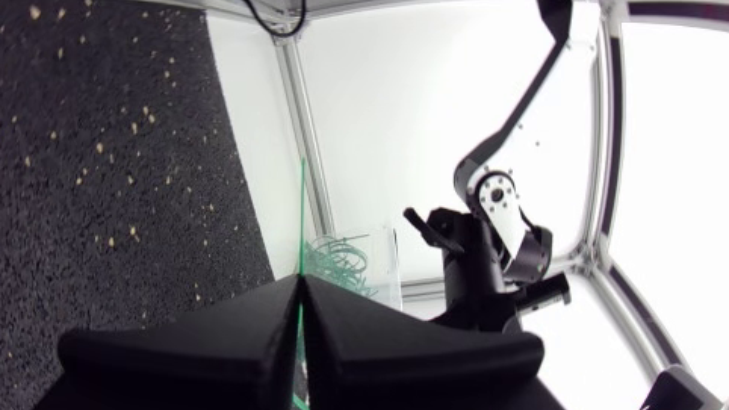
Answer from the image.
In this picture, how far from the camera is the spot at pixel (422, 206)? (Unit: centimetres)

83.3

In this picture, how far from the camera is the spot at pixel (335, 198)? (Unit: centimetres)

82.1

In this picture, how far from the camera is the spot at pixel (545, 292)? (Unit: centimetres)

24.4

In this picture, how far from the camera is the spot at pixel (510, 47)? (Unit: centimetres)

67.1

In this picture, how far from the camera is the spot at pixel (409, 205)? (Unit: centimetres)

83.0

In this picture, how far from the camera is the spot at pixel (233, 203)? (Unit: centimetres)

34.0

